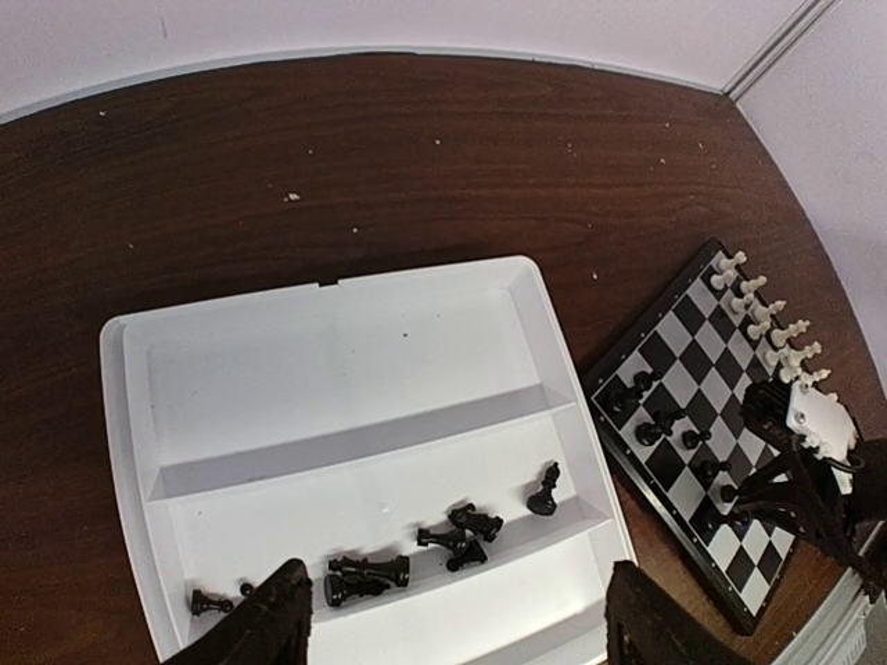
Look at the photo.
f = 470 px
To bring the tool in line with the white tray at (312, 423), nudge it left.
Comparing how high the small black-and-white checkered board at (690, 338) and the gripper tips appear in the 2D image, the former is higher.
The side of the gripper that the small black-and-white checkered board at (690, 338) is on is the right.
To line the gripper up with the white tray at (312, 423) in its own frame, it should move 89mm left and 67mm down.
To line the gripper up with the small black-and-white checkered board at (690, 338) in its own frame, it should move 201mm right and 61mm down.
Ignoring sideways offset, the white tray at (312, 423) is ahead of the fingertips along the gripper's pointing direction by 163mm.
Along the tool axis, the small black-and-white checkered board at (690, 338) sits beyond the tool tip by 281mm.
